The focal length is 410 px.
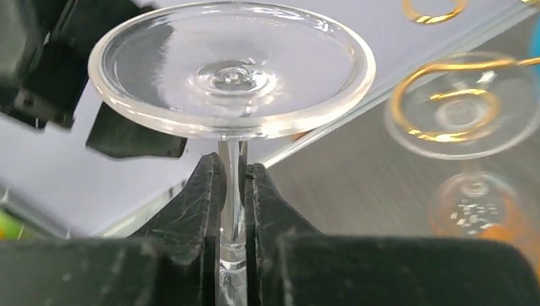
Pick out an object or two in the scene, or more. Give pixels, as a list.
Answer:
- clear wine glass (232, 72)

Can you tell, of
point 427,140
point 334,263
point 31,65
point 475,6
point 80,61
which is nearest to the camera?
point 334,263

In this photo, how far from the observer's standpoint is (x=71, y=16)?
0.213 metres

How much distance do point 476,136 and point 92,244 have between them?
0.636 feet

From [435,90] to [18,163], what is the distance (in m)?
0.677

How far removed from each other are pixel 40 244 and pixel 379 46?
0.762 meters

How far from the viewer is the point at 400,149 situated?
24.91 inches

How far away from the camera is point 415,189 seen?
58.2 centimetres

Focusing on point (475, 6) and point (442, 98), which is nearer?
point (442, 98)

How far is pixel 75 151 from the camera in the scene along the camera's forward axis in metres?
0.687

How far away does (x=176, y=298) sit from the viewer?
0.161 feet

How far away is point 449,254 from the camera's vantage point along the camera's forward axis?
36 mm

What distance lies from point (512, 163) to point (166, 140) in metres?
0.498

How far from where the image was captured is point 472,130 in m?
0.196

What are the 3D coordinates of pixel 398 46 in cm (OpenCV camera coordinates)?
(23.0, -19.3, 74.9)

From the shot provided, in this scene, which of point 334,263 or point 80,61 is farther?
point 80,61

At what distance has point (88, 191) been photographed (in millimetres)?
748

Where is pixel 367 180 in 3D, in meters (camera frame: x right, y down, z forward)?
(0.143, 0.039, 0.627)
